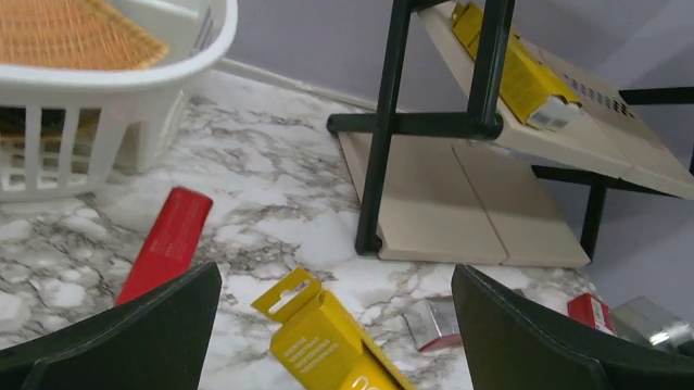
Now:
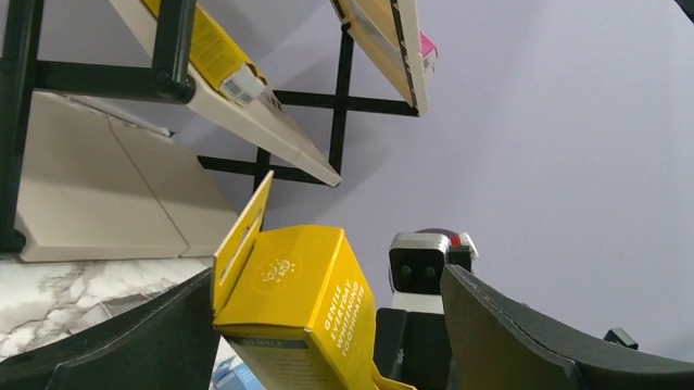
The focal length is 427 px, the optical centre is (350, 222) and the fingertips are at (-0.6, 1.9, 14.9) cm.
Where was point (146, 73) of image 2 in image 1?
[462, 117]
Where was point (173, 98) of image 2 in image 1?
[482, 137]
